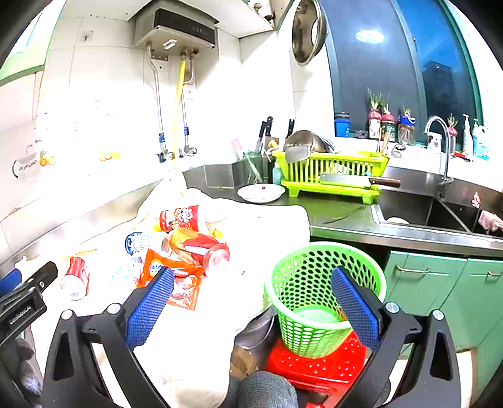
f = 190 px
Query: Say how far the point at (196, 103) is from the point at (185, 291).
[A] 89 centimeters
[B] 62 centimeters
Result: [A] 89 centimeters
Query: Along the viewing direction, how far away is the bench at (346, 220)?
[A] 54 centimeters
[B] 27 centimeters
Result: [A] 54 centimeters
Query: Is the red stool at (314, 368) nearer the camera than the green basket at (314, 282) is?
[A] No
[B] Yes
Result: [B] Yes
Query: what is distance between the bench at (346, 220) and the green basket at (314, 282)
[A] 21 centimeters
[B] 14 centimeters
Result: [A] 21 centimeters
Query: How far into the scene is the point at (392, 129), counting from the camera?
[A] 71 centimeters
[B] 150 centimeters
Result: [A] 71 centimeters
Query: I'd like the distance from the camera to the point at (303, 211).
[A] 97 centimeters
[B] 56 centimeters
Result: [B] 56 centimeters
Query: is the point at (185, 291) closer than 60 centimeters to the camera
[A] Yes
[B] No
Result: [A] Yes
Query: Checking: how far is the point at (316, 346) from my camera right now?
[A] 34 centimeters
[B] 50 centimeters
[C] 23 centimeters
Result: [A] 34 centimeters
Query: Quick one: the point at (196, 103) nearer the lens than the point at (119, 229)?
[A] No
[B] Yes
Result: [A] No
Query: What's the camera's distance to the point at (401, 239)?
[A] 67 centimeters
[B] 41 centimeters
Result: [B] 41 centimeters
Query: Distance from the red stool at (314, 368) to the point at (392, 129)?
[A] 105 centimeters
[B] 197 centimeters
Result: [A] 105 centimeters
